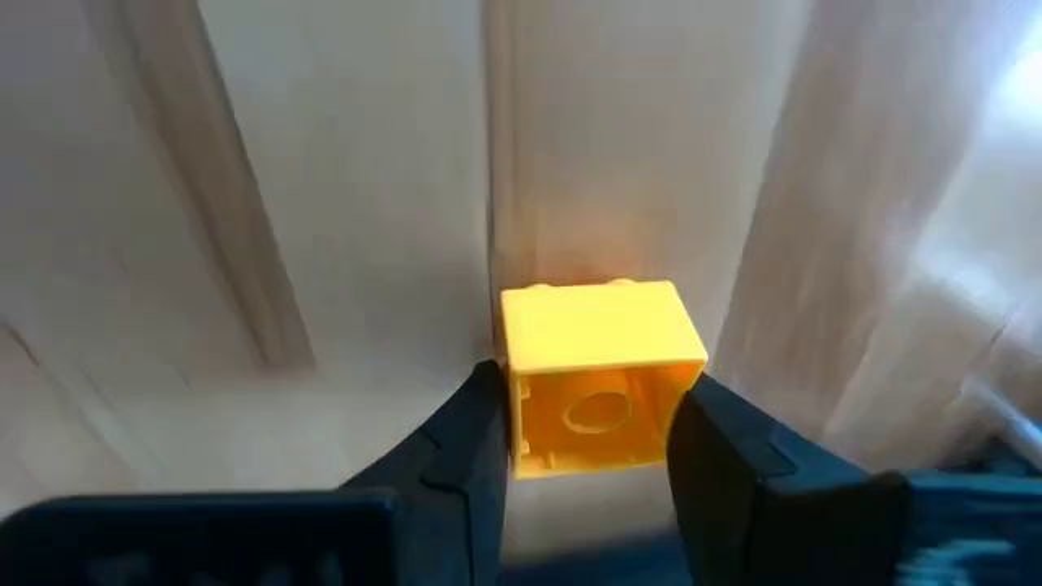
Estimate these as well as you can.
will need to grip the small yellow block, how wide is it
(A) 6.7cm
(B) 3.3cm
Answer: (B) 3.3cm
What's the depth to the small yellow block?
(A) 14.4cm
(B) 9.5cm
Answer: (B) 9.5cm
